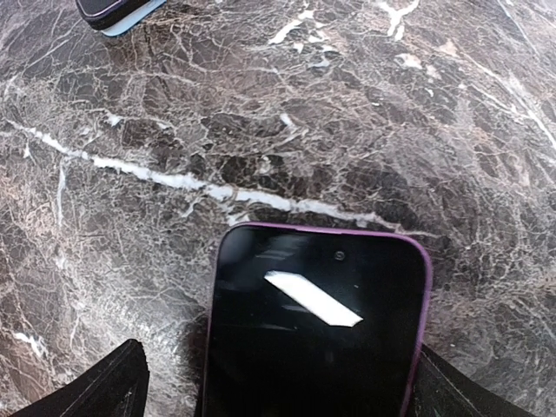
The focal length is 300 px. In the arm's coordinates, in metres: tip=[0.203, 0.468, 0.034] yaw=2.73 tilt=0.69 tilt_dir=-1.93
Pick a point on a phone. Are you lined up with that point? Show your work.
Phone: pixel (319, 310)
Going straight down, the gripper lands at: (271, 358)
Offset right in the picture ≈ 0.016 m
Offset up in the picture ≈ 0.018 m
Picture right, in the arm's axes = (cos(yaw), sin(yaw)) = (cos(2.73), sin(2.73)) = (-0.916, 0.400)
Picture up, in the arm's axes = (-sin(yaw), cos(yaw)) = (-0.400, -0.916)
Move = offset right · picture right + offset up · picture up = 0.016 · (-0.916, 0.400) + 0.018 · (-0.400, -0.916) = (-0.022, -0.010) m
Target = tip + move = (0.203, 0.468) + (-0.022, -0.010) = (0.181, 0.458) m
Length of the move = √((-0.022)² + (-0.010)²) = 0.024 m
Lined up (within 0.02 m)? 0.024 ≥ 0.02, so no
